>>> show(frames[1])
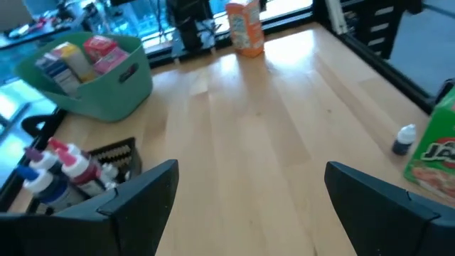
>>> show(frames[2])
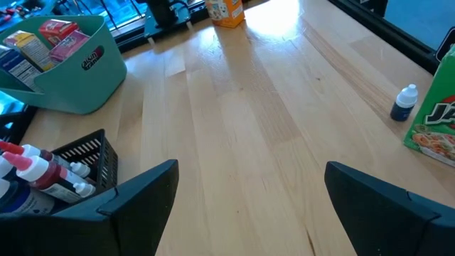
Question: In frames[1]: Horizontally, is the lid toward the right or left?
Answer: left

